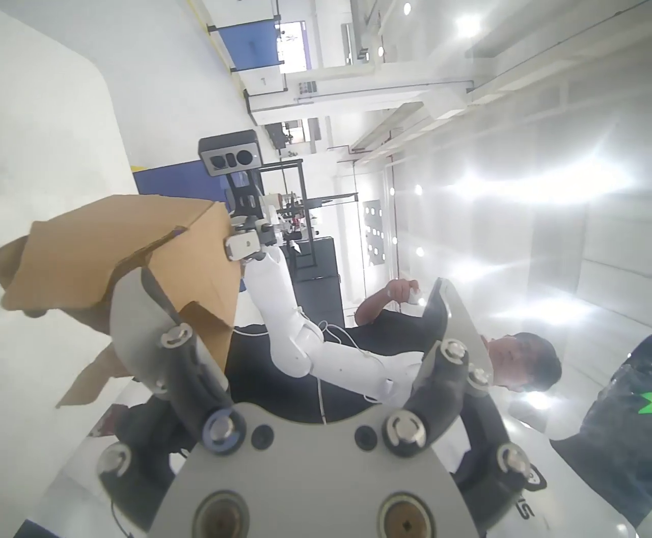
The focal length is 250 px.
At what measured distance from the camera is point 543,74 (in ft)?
10.744

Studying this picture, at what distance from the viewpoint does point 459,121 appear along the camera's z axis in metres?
4.871

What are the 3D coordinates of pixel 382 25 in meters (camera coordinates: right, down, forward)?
(1.292, -4.793, 4.499)

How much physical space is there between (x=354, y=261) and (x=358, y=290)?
88.8 centimetres

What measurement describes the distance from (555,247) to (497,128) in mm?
2311

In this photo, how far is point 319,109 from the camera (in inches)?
215.23

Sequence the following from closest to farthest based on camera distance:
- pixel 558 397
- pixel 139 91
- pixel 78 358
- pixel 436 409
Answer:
1. pixel 436 409
2. pixel 78 358
3. pixel 139 91
4. pixel 558 397

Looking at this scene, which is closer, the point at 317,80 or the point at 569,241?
the point at 569,241

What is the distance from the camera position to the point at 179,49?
8.191 ft

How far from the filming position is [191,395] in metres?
0.066

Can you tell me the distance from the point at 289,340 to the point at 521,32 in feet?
19.110

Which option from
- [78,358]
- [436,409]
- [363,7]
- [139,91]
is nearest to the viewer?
[436,409]

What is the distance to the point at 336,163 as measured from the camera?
7.124 metres

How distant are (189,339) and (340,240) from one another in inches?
283.89

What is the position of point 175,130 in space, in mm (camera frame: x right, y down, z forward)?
(-1361, -1332, 2276)

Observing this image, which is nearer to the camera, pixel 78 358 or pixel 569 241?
pixel 78 358

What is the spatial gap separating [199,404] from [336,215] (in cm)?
724.7

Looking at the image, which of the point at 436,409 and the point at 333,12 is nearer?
the point at 436,409

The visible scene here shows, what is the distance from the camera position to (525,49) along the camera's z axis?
3428mm

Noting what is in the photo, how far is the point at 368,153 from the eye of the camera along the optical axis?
23.854 ft

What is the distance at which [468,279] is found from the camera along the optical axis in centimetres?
544.3

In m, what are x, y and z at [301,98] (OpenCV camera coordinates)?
(-0.341, -3.786, 5.289)

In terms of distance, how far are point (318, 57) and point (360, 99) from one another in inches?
57.33
